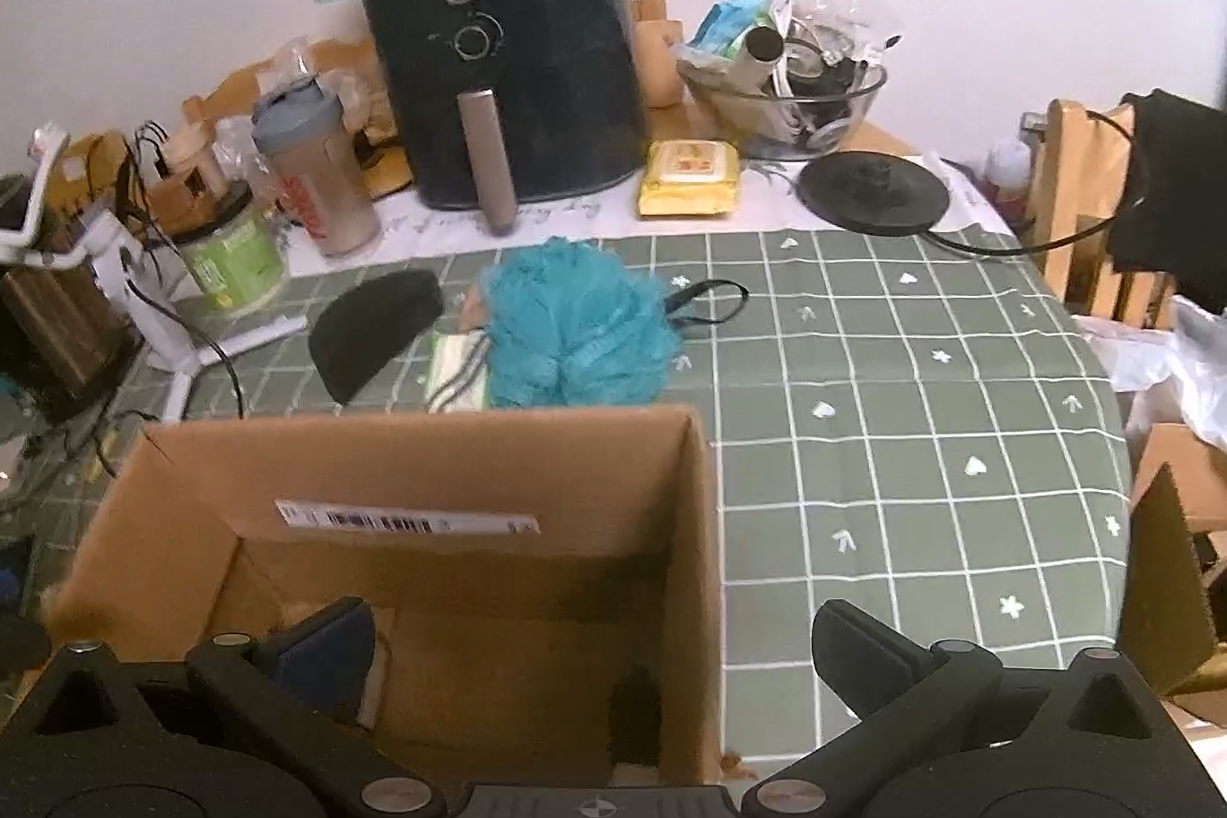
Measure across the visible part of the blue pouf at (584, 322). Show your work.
True size ≈ 11.8 cm
Endpoints: (485, 325), (672, 320)
Apparent size = √((672 − 485)² + (325 − 320)²) = 187 px
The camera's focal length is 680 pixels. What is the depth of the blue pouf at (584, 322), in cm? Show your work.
Depth = focal length × true size ÷ apparent size = 680 × 11.8 ÷ 187 = 42.9 cm
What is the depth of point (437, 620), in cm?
37.1
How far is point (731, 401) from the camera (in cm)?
44.9
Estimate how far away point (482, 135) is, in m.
0.536
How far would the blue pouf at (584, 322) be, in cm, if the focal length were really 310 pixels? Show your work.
Depth = focal length × true size ÷ apparent size = 310 × 11.8 ÷ 187 = 19.6 cm
